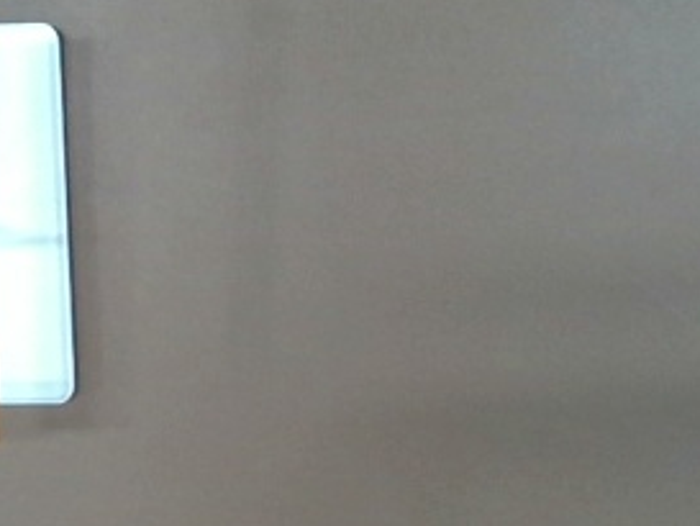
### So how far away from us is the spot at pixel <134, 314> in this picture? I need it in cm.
~63.2 cm.

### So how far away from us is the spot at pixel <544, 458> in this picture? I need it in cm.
~66.4 cm.

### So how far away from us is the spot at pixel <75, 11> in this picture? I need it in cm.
~61.2 cm.

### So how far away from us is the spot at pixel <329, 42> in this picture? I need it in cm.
~62.8 cm.

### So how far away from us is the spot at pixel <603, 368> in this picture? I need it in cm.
~66.2 cm.

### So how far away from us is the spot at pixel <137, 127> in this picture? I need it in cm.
~62.1 cm.

